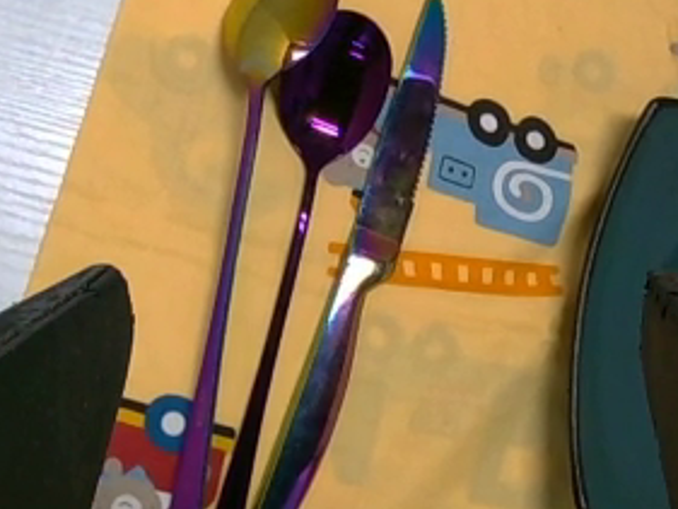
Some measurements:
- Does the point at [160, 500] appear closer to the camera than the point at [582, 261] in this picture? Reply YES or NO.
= YES
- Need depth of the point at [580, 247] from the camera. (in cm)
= 37.4
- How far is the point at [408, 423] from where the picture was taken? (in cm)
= 34.8
